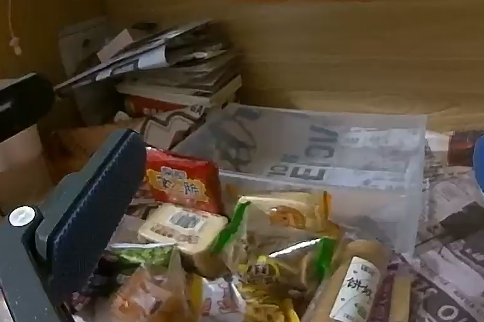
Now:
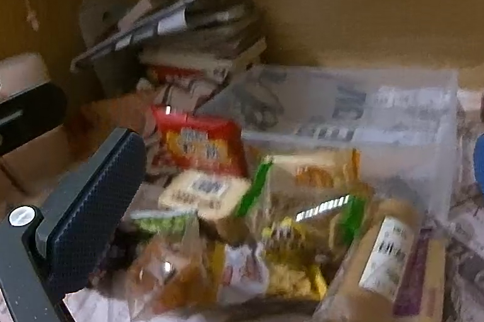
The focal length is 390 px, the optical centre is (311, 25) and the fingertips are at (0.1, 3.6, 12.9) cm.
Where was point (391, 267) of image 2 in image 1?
[359, 301]
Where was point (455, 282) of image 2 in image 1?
[419, 315]
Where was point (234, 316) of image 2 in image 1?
out of view
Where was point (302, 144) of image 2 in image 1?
[275, 185]
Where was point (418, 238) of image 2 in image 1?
[384, 275]
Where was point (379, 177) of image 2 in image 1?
[349, 218]
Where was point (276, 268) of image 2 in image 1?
[252, 300]
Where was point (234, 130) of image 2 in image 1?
[212, 170]
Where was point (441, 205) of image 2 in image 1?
[407, 244]
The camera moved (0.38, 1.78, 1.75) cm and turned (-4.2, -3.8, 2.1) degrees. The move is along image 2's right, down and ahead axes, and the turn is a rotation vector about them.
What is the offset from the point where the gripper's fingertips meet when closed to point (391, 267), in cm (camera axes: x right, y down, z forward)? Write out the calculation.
Same point in image 1: (359, 301)
Lens distortion: too large to triangulate
Depth ≈ 19.5 cm
Right of the camera ≈ 4.7 cm
Down from the camera ≈ 14.3 cm
Offset = (right, down, depth) - fingertips = (4.7, 14.3, 19.5) - (0.1, 3.6, 12.9) = (4.6, 10.7, 6.6) cm
Between the fingers? no
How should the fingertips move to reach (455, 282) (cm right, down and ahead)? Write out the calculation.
Same point in image 1: (419, 315)
Lens distortion: too large to triangulate
Depth ≈ 21.4 cm
Right of the camera ≈ 10.0 cm
Down from the camera ≈ 18.0 cm
Offset = (right, down, depth) - fingertips = (10.0, 18.0, 21.4) - (0.1, 3.6, 12.9) = (9.9, 14.4, 8.5) cm
Between the fingers? no
